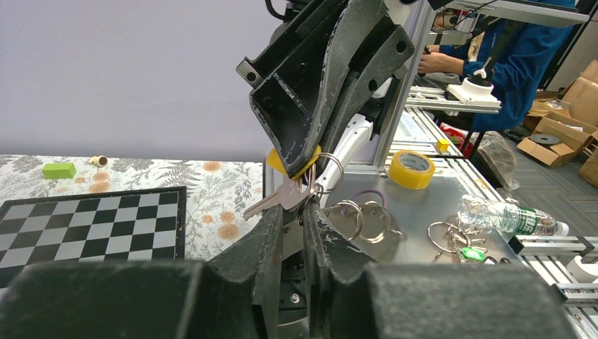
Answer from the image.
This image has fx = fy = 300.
### After a horizontal flip of the image, would the bottle at (508, 219) sit on the left side of the tape roll?
yes

### Supposing the image were spun a quarter turn four times, would the tape roll lie to the left or right of the bottle at (508, 219)?
left

